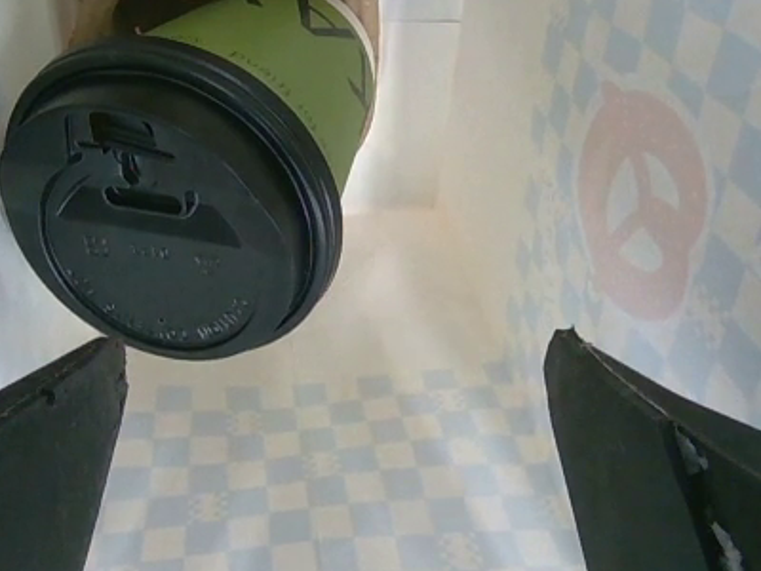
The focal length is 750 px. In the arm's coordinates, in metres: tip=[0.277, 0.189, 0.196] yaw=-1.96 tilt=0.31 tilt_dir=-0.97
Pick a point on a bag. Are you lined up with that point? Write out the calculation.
Bag: at (723, 170)
Spot straight below the gripper: (313, 255)
Gap right in the picture ≈ 0.073 m
Gap up in the picture ≈ 0.034 m
Picture right, in the arm's axes = (cos(yaw), sin(yaw)) = (cos(-1.96), sin(-1.96)) = (-0.379, -0.925)
Picture up, in the arm's axes = (-sin(yaw), cos(yaw)) = (0.925, -0.379)
Move = gap right × picture right + gap up × picture up = 0.073 × (-0.379, -0.925) + 0.034 × (0.925, -0.379) = (0.004, -0.080) m
New position = tip + move = (0.277, 0.189) + (0.004, -0.080) = (0.281, 0.109) m
Length of the move = √(0.004² + (-0.080)²) = 0.080 m
Lined up (within 0.02 m)? 0.080 ≥ 0.02, so no
